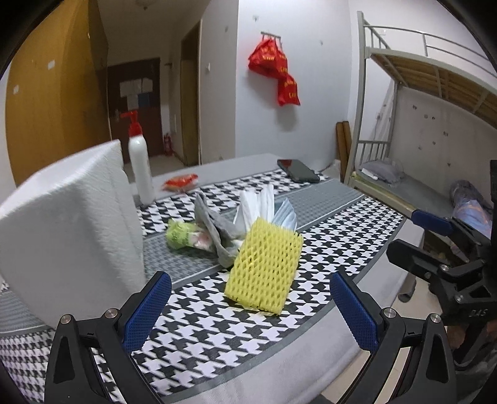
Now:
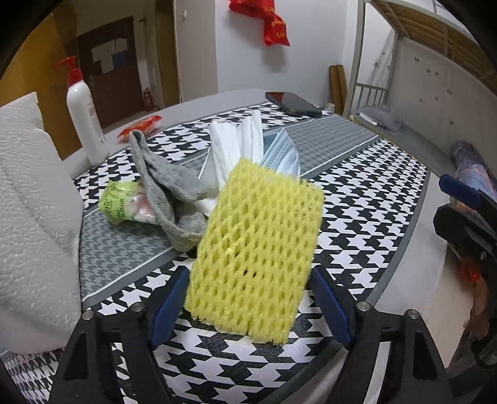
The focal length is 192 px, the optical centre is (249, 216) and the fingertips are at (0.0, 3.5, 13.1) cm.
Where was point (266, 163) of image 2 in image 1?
[275, 220]
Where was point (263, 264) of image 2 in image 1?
[268, 272]
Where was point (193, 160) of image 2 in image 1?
[226, 214]
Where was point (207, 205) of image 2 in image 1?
[238, 242]
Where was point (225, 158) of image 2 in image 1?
[251, 216]
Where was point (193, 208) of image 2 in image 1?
[231, 243]
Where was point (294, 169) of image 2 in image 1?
[292, 225]
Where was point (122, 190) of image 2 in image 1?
[182, 228]
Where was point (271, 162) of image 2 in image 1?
[278, 220]
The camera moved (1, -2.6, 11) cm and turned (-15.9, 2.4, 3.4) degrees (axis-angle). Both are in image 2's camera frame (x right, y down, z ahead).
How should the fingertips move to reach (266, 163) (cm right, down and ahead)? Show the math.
Same point in image 1: (275, 220)
Lens distortion: small
With the camera's turn undone = (275, 220) rotated by (15.9, -2.4, -3.4) degrees = (266, 164)
Disparity in y = 164 - 163 = 1 px, too small to triangulate
Depth ≈ 15.8 cm
Right of the camera = (x - centre x) × depth / focal length = (266 - 249) × 15.8 / 192 = 1.4 cm
Down from the camera = (y - centre y) × depth / focal length = (163 - 216) × 15.8 / 192 = -4.4 cm
From the fingertips = (right, down, depth) - fingertips = (1.4, -4.4, 15.8) - (0.0, 3.5, 13.1) = (1.4, -7.9, 2.7) cm
Between the fingers? no
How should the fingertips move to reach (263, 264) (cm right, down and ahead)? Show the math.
Same point in image 1: (268, 272)
Lens distortion: small
With the camera's turn undone = (268, 272) rotated by (15.9, -2.4, -3.4) degrees = (261, 216)
Disparity in y = 216 - 264 = -48 px
Pixels from centre = 216 - 216 = 0 px
Depth = (focal length × move down - pixels from centre × move ahead) / disparity = (192 × (-2.6) - 0 × 11) / (-48) = (-499.2 - 0) / (-48) = -499.2 / (-48) = 10.4 cm
Right of the camera = (x - centre x) × depth / focal length = (263 - 249) × 10.4 / 192 = 0.8 cm
Down from the camera = (y - centre y) × depth / focal length = (264 - 216) × 10.4 / 192 = 2.6 cm
From the fingertips = (right, down, depth) - fingertips = (0.8, 2.6, 10.4) - (0.0, 3.5, 13.1) = (0.8, -0.9, -2.7) cm
Between the fingers? maybe
